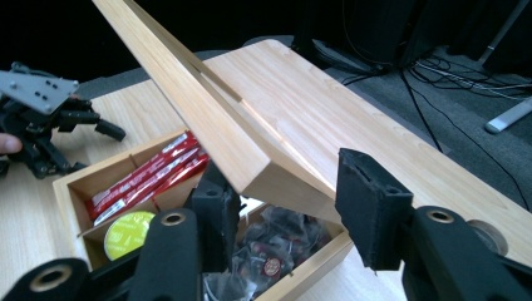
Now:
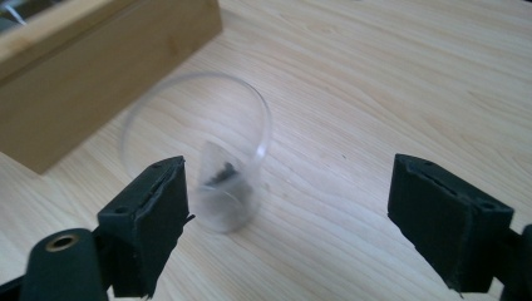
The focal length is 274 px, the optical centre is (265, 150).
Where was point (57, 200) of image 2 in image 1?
out of view
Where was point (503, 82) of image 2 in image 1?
out of view
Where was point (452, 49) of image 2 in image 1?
out of view
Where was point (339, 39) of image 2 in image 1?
out of view
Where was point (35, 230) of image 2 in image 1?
out of view
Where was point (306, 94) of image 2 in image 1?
out of view
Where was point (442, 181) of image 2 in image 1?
on the gripper
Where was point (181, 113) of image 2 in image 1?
out of view
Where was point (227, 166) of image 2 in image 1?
out of view
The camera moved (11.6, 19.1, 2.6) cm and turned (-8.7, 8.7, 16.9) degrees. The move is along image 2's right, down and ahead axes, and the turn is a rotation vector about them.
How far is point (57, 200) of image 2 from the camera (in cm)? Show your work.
Match in image 1: out of view, so can't triangulate
Depth by eye ≈ 20.9 cm
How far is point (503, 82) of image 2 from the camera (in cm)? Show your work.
Match in image 1: out of view, so can't triangulate
Depth by eye ≈ 26.4 cm
